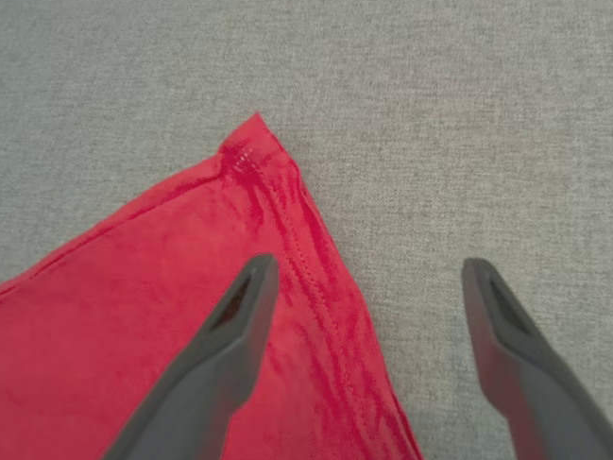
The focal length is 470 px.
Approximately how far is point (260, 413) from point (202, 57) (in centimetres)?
15.5

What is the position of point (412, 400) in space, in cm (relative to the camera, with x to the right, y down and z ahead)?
(3.3, 5.3, 14.1)

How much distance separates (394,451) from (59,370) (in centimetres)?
12.2

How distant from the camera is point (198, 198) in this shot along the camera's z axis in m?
0.181

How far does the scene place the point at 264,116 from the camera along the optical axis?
0.631 feet

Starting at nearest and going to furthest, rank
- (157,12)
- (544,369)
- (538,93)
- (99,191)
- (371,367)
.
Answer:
(544,369) → (371,367) → (538,93) → (99,191) → (157,12)

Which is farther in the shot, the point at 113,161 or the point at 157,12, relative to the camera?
the point at 157,12

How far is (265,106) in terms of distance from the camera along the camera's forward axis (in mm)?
195

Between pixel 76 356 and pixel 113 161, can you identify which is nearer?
pixel 76 356

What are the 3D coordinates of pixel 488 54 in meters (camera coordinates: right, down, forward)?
(0.073, -0.070, 0.178)

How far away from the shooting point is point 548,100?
0.164 meters

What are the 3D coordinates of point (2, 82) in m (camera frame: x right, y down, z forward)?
(-0.152, -0.074, 0.244)

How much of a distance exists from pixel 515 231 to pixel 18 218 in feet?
0.655

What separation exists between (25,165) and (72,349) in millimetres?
92

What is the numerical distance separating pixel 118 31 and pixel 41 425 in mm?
180

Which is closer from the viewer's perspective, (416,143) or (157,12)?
(416,143)

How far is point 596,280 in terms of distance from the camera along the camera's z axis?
0.453 feet

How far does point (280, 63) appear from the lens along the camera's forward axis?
0.202m

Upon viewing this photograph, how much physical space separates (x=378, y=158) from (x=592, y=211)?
76 mm

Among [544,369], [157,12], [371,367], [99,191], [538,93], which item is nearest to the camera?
[544,369]

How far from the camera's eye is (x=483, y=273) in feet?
0.312

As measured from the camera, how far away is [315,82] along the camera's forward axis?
0.634 ft

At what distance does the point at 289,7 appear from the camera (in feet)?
0.704
